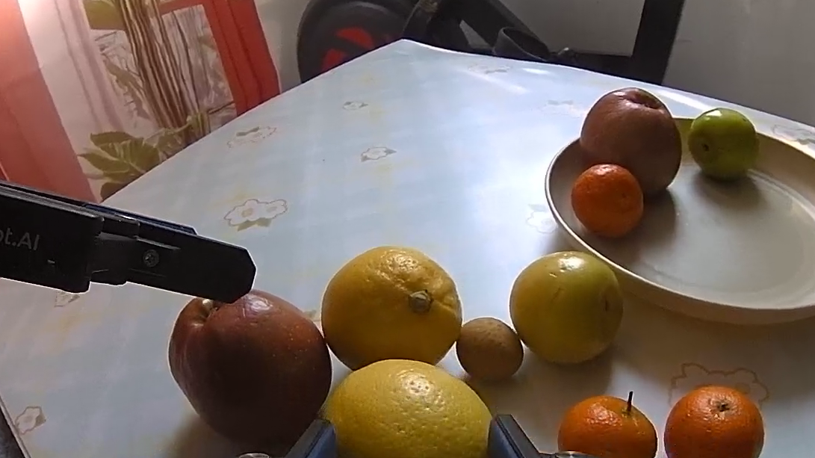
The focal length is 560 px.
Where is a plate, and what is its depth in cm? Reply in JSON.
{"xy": [776, 243], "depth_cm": 26.5}
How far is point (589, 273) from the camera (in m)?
0.21
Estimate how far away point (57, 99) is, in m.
0.62
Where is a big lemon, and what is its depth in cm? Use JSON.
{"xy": [411, 429], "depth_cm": 13.4}
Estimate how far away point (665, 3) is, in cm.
68.3
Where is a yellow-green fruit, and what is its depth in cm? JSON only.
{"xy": [565, 301], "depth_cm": 21.2}
